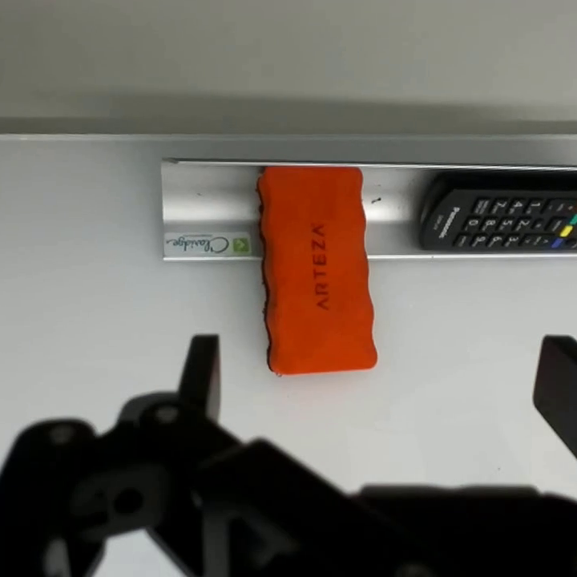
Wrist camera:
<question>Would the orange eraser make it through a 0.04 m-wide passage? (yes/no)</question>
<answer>No.</answer>
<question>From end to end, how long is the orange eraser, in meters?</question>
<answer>About 0.108 m, I think.</answer>
